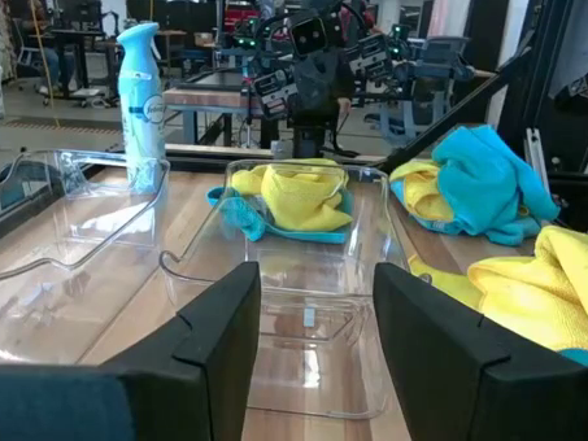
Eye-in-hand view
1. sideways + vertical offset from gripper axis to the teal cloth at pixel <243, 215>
2.4 in left and 4.7 in down
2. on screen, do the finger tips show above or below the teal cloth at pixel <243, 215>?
below
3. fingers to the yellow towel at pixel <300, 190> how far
~16.8 in
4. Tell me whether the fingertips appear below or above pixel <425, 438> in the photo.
above
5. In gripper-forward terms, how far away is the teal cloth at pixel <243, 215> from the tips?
~14.7 in
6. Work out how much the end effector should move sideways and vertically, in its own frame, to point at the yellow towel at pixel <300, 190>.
0.3 in right and 3.9 in down
